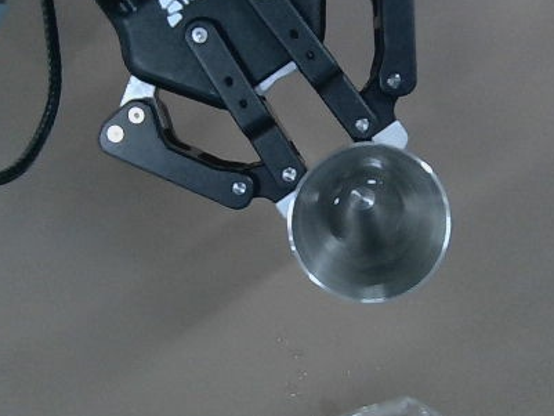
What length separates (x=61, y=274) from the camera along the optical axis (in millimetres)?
400

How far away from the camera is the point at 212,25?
0.680 feet

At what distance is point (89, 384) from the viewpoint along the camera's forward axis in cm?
37.5

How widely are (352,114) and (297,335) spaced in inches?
7.13

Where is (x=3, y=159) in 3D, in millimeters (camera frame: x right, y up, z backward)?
(-179, 32, -433)

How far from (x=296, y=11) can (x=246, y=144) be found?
0.199 m

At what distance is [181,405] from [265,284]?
82 mm

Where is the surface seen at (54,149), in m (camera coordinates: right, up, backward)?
(-0.144, 0.038, -0.428)

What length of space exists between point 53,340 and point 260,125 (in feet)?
0.791

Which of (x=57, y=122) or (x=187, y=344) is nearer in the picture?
(x=187, y=344)

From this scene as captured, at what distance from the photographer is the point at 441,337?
0.343 meters

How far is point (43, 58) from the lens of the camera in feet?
1.483

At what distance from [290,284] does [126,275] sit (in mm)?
101

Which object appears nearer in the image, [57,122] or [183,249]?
[183,249]

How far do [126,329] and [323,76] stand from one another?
9.12 inches

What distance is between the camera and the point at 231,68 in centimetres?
20.9

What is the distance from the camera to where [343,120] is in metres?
0.212

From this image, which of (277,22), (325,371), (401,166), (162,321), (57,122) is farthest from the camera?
(57,122)

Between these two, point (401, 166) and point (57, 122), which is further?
point (57, 122)

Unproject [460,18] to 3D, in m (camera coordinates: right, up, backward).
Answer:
(0.116, 0.119, -0.399)

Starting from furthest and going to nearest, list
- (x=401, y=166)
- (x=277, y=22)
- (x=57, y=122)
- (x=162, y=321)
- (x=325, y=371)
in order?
(x=57, y=122), (x=162, y=321), (x=325, y=371), (x=277, y=22), (x=401, y=166)

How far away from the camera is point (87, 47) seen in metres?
0.448

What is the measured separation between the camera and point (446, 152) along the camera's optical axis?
374 millimetres
